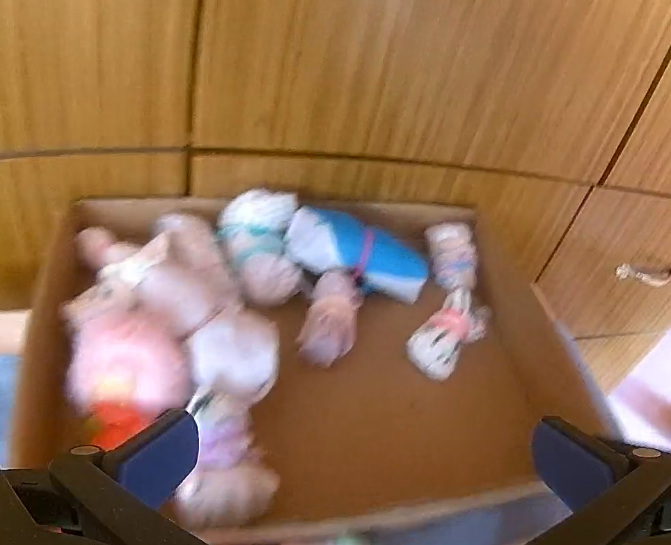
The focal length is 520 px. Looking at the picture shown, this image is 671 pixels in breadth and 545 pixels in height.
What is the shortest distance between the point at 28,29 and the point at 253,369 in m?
0.26

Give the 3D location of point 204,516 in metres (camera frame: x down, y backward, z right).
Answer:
(0.105, -0.202, -0.059)

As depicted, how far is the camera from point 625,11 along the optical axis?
11.58 inches

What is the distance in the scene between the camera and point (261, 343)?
26.5cm

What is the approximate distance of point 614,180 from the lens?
41.3cm

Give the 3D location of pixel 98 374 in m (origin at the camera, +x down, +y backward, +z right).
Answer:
(0.050, -0.238, -0.120)

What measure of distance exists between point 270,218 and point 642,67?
1.009 feet

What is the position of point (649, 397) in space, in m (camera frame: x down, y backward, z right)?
(0.196, -0.692, 0.496)

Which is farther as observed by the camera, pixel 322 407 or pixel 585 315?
pixel 585 315

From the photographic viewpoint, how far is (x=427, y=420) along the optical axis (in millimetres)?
301

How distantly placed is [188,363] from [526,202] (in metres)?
0.31

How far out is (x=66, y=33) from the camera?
0.27 metres

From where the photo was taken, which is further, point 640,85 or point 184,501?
point 640,85

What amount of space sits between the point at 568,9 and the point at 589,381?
0.25 metres

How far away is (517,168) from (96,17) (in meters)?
0.33

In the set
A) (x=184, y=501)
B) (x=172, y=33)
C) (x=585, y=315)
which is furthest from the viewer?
(x=585, y=315)

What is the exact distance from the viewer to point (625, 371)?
27.75 inches

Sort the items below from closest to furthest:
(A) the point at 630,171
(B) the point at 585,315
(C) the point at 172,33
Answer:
(C) the point at 172,33, (A) the point at 630,171, (B) the point at 585,315

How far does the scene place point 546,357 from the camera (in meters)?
0.31

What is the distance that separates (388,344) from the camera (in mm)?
338

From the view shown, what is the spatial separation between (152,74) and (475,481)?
0.32 meters

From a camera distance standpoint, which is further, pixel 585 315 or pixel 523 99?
pixel 585 315

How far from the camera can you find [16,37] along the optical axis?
265 mm
